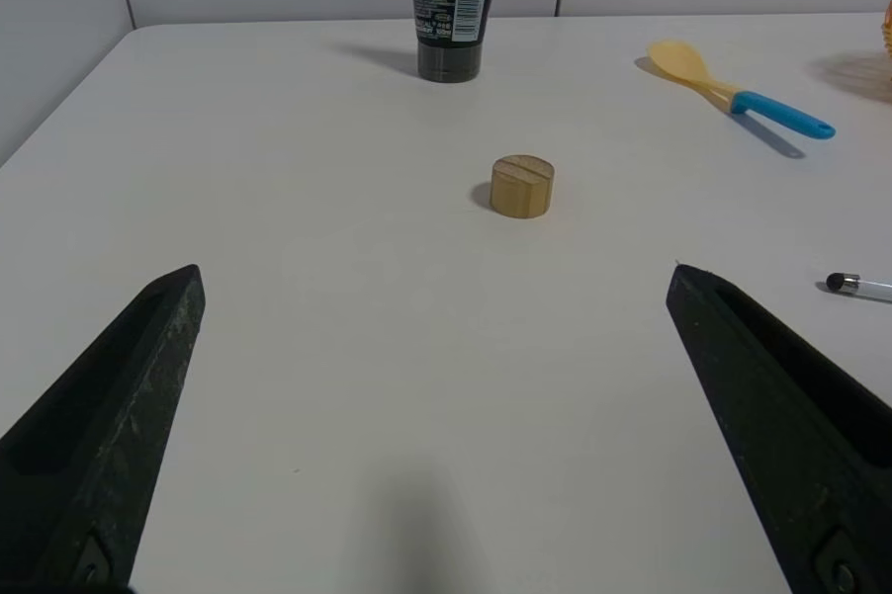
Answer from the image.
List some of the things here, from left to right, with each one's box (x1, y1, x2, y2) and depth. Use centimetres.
- wooden cylinder block: [490, 155, 555, 218]; 32.5 cm
- yellow spoon blue handle: [730, 91, 836, 139]; 37.7 cm

